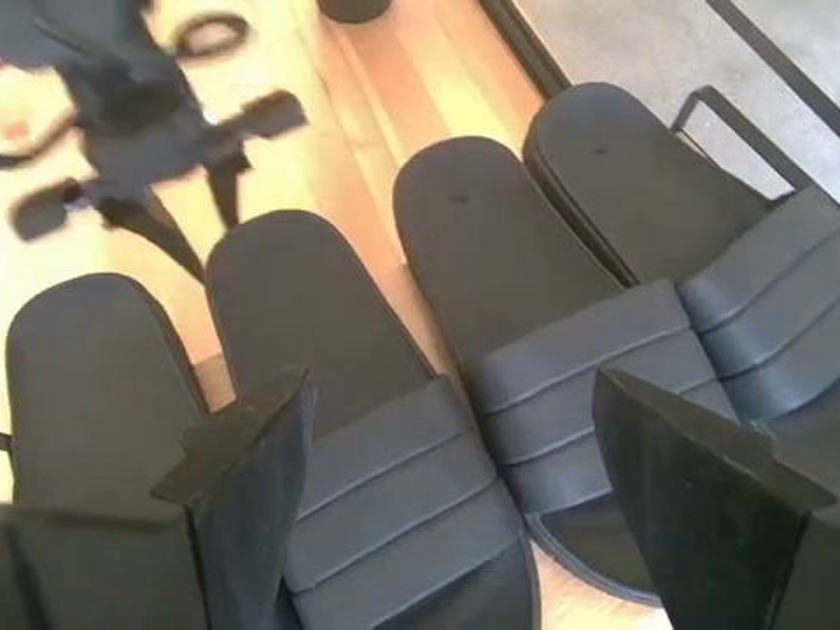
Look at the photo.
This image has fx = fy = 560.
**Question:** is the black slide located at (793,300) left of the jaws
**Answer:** no

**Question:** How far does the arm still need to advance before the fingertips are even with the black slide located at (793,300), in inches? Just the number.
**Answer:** 5

